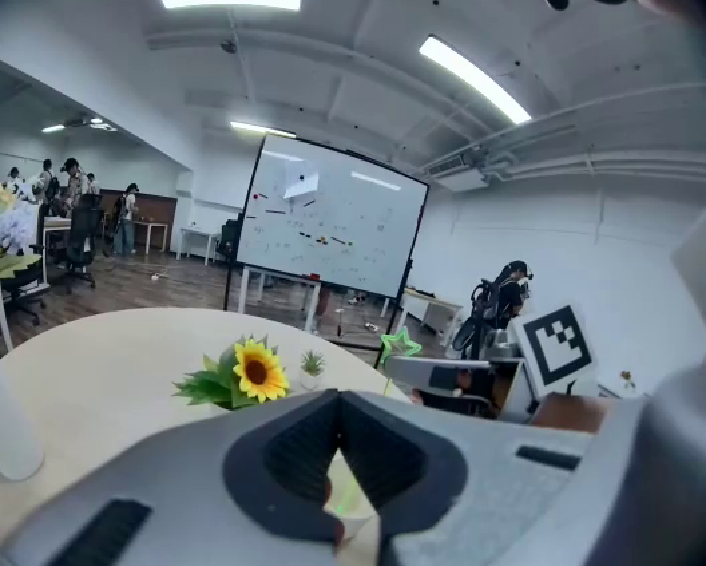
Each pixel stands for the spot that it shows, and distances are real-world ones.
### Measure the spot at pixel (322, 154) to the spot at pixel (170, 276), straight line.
3.02 metres

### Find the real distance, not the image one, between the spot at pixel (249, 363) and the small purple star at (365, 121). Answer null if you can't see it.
null

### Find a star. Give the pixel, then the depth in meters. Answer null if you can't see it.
(397, 343), 0.22 metres

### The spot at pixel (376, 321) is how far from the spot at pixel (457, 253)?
1.90 metres

